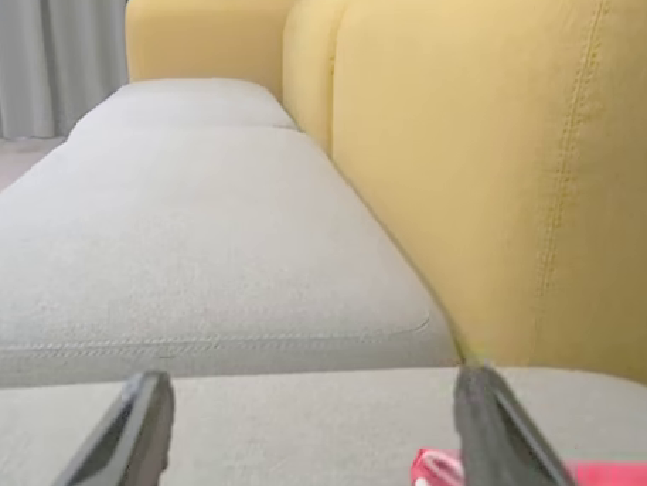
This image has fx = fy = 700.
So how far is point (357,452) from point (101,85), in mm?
Around 3495 mm.

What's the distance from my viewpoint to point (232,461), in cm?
Around 33.7 cm.

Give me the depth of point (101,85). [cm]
Around 354.5 cm.

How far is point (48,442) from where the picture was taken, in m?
Around 0.348 m.

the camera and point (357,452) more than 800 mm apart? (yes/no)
No.

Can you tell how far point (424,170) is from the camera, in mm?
Around 833 mm.

